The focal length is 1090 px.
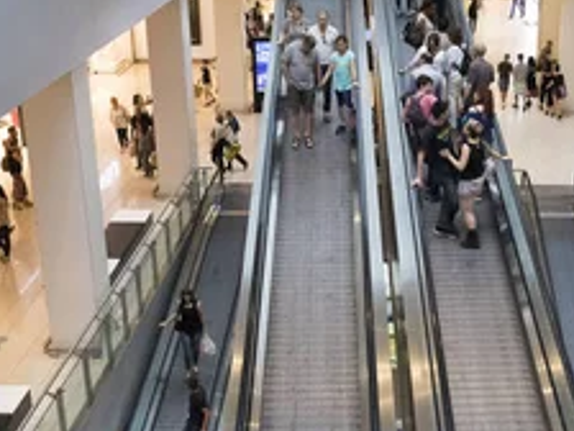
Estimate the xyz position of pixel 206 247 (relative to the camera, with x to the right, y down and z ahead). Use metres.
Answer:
(-1.26, 0.51, 17.24)

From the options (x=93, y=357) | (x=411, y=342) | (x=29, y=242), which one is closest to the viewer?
(x=411, y=342)

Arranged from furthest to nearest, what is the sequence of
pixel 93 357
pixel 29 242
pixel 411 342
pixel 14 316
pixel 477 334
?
pixel 29 242 > pixel 14 316 > pixel 93 357 > pixel 477 334 > pixel 411 342

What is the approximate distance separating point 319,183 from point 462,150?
2322 millimetres

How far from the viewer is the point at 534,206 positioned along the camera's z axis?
47.3ft

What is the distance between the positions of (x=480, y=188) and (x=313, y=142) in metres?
2.59

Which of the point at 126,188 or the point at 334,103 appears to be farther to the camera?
the point at 126,188

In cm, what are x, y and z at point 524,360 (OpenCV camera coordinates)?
(205, 125, 923)

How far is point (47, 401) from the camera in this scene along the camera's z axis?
420 inches

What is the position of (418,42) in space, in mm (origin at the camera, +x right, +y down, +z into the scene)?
(1643, -2143, 13431)

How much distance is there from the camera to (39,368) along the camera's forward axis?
14063 millimetres

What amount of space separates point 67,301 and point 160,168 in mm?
7080

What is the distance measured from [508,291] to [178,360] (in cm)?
598

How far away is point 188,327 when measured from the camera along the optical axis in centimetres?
1256

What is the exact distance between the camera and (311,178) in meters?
11.9

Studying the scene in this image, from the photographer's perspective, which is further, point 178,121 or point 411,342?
point 178,121

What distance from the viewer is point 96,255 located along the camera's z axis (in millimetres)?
14718

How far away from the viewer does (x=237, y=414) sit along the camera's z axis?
324 inches

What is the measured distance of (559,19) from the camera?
27.4 m

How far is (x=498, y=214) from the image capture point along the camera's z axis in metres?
11.1

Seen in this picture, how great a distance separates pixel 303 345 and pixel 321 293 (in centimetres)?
79

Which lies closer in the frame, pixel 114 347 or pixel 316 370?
pixel 316 370

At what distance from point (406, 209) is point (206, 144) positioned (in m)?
14.9
